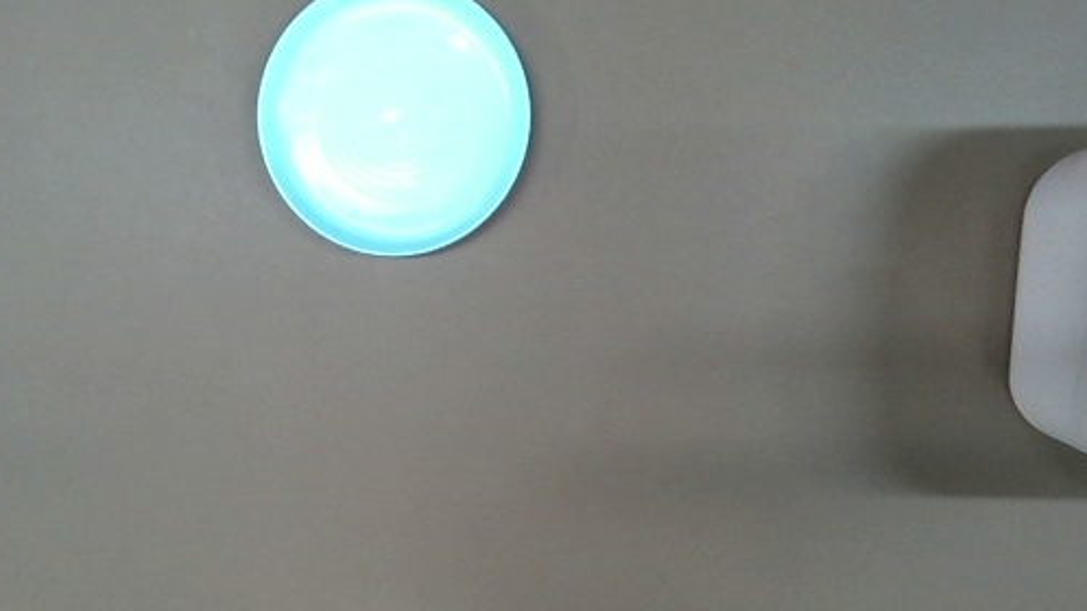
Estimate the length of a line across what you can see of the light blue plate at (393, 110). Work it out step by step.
True size ≈ 18.5 cm
Edge pixels: (258, 114), (529, 114)
Size in pixels = 529 − 258 = 271 px
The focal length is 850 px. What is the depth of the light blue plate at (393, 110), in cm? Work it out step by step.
Distance from the camera = focal length × true size / size in pixels = 850 × 18.5 / 271 = 58.0 cm
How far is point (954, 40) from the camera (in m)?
0.562
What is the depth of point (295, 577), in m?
0.637
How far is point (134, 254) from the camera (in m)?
0.610
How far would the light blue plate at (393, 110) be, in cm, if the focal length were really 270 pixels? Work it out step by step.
Distance from the camera = focal length × true size / size in pixels = 270 × 18.5 / 271 = 18.4 cm
